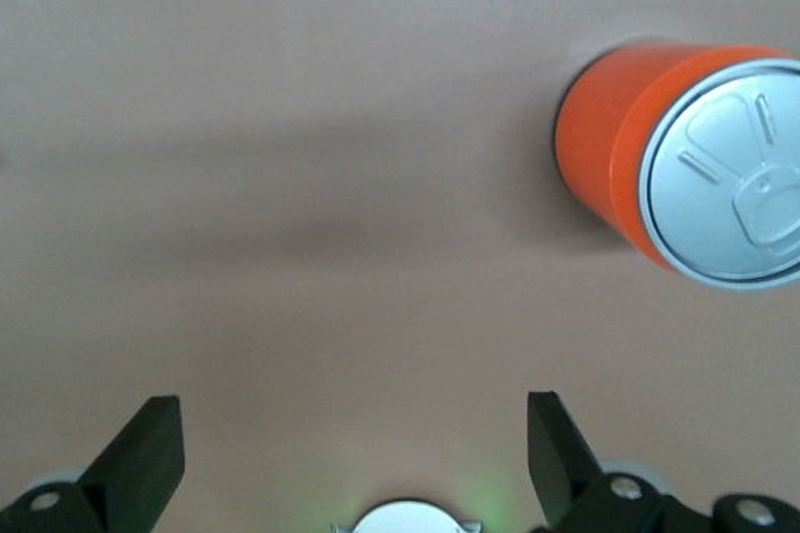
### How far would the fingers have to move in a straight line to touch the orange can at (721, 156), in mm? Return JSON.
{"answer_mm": 346}

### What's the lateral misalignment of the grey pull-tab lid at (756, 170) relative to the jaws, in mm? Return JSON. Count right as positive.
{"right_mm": 265}

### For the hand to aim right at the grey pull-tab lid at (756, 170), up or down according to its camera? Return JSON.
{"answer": "up"}

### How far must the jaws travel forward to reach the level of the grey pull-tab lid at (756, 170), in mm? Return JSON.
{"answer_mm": 245}

